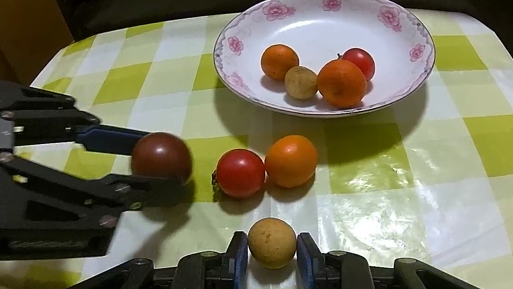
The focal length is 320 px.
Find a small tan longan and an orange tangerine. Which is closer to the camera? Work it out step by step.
Small tan longan: pixel (272, 243), depth ≈ 13.3 cm
Orange tangerine: pixel (291, 161), depth ≈ 18.5 cm
Comparison: 13.3 < 18.5
Answer: small tan longan
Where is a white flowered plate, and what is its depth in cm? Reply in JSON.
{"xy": [315, 7], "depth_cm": 29.2}
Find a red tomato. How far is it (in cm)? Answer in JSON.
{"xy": [359, 62], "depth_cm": 21.8}
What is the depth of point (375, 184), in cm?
19.2
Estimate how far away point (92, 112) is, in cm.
26.9
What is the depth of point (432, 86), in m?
0.23
